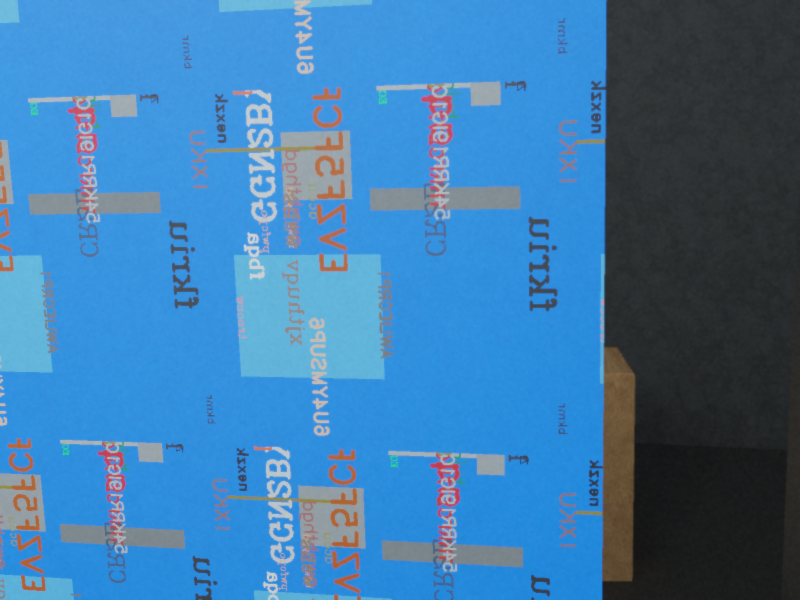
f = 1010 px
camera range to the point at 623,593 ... 2283 mm
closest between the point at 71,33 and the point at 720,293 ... the point at 71,33
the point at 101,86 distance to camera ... 166 mm
